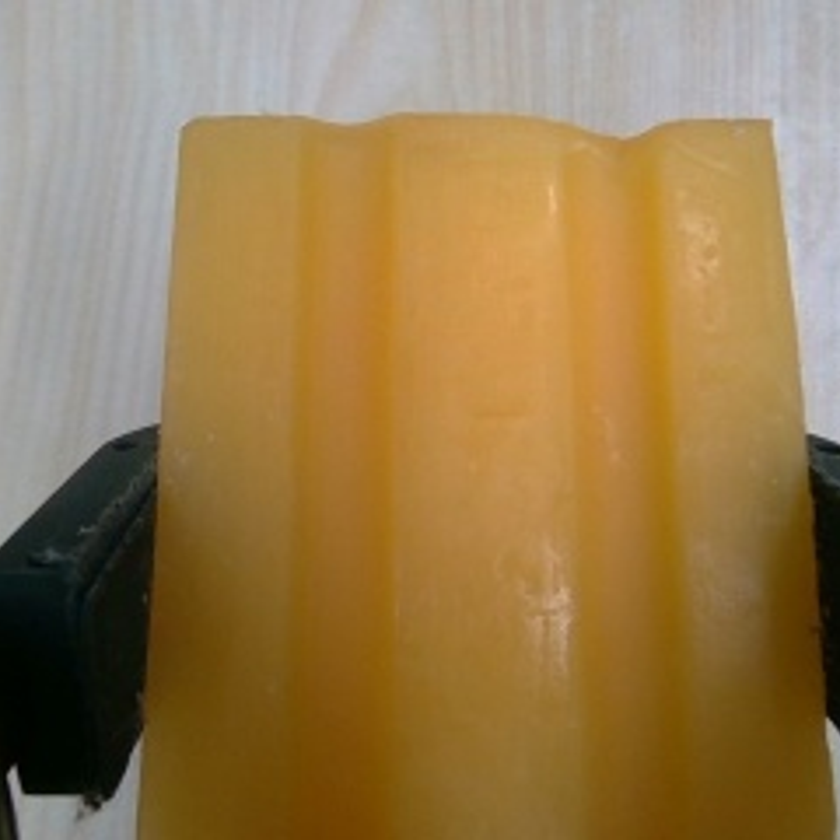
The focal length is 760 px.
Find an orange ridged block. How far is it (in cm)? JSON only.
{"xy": [484, 586], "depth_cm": 7.4}
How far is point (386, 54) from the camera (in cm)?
20.5
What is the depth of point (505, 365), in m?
0.08
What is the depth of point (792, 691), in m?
0.07
